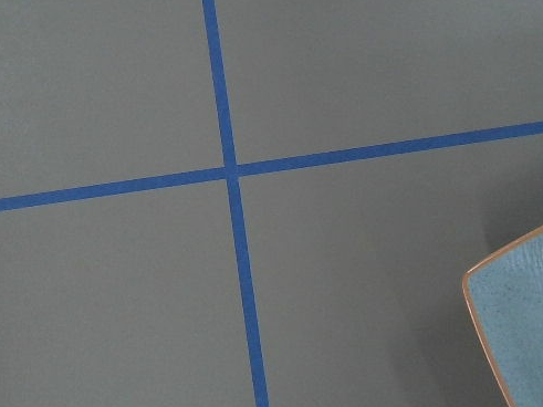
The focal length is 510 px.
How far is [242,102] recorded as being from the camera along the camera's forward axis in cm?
42.7

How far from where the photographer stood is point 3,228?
1.392 ft

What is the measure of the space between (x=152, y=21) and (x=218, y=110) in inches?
3.76

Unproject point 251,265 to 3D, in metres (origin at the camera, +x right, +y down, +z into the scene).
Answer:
(-0.016, 0.050, 0.413)

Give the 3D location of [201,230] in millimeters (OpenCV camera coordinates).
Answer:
(-56, 22, 418)

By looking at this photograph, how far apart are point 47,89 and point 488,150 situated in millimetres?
369

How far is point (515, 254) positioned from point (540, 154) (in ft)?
0.372

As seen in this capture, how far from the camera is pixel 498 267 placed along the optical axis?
1.131ft

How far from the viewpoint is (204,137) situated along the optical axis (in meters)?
0.425

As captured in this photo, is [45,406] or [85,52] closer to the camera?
[45,406]

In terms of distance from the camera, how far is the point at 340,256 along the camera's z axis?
411 mm

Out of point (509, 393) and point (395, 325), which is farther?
point (395, 325)

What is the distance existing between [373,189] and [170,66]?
197mm

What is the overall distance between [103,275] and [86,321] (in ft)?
0.123

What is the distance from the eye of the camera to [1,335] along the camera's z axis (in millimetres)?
416

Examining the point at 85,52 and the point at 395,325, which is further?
the point at 85,52

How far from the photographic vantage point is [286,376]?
40.3cm

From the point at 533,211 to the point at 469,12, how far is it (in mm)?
176

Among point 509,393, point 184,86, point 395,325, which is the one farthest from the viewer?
point 184,86

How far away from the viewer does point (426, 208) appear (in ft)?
1.351

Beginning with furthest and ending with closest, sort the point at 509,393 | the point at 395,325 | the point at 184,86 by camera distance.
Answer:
1. the point at 184,86
2. the point at 395,325
3. the point at 509,393

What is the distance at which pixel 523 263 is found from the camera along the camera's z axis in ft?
1.150

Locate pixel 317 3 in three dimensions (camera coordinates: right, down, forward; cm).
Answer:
(3.9, -16.9, 43.3)
